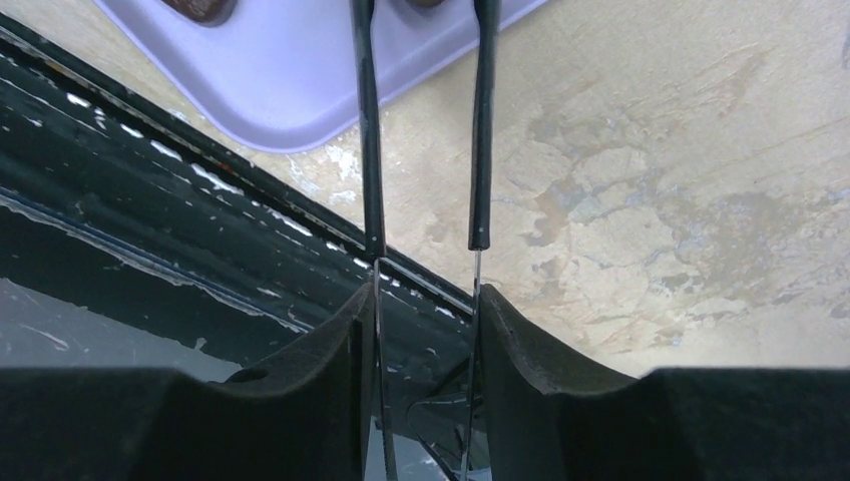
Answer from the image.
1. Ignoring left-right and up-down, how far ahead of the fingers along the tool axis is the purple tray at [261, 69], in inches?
3.6
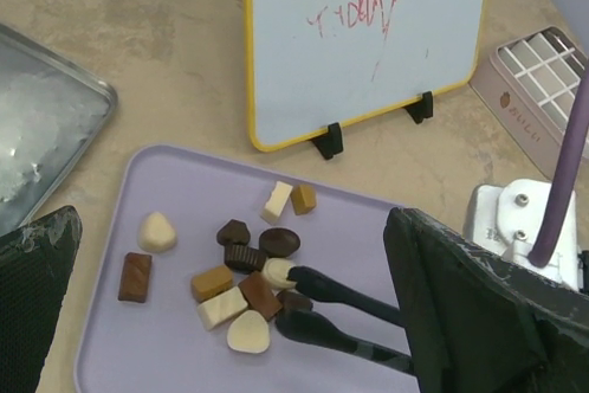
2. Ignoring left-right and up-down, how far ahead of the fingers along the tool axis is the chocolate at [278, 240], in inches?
5.8
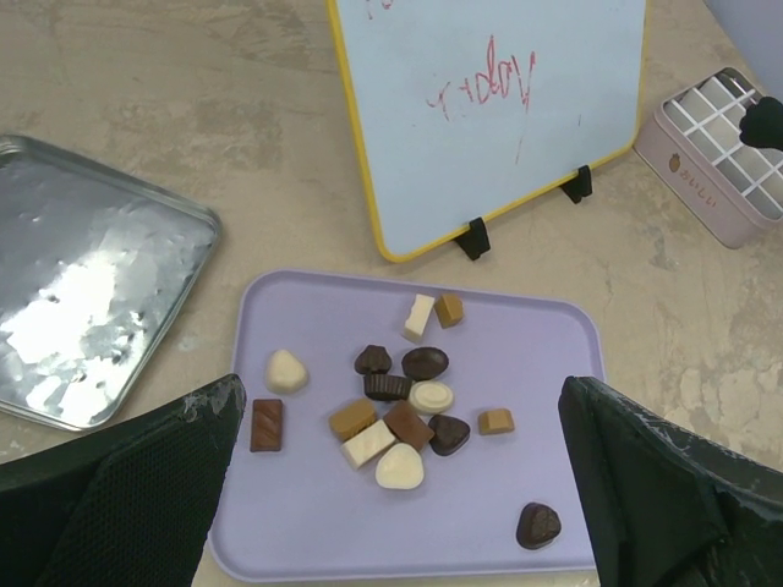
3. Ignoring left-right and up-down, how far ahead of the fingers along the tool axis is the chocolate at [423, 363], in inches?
6.1
